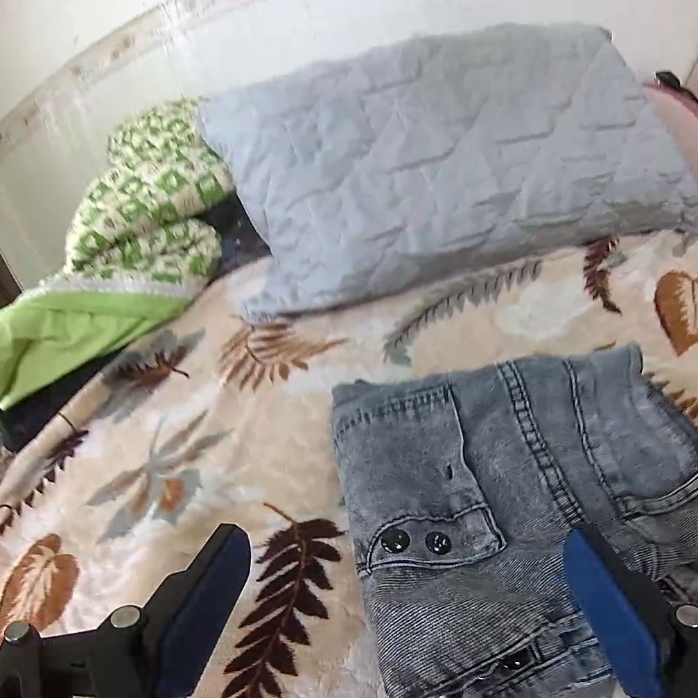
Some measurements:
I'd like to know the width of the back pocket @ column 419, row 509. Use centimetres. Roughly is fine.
Around 8 centimetres.

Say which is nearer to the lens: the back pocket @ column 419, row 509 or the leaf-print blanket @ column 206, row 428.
The back pocket.

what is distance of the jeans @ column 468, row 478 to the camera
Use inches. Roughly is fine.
Around 10 inches.

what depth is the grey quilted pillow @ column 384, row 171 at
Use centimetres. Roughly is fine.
Around 44 centimetres.

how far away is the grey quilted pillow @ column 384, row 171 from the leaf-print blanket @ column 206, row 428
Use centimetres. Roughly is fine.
Around 35 centimetres.

